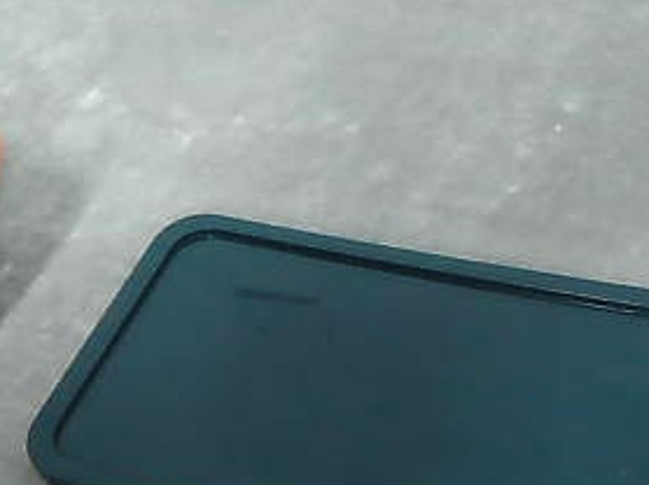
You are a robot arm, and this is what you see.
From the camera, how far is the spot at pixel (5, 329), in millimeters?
509 millimeters

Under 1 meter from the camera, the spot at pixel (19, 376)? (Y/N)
Y

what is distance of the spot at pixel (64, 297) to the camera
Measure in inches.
20.4 inches

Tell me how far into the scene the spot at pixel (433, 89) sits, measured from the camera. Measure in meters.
0.584 meters

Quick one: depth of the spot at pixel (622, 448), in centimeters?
40.6 centimeters

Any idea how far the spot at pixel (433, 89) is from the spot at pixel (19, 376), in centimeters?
26.6 centimeters

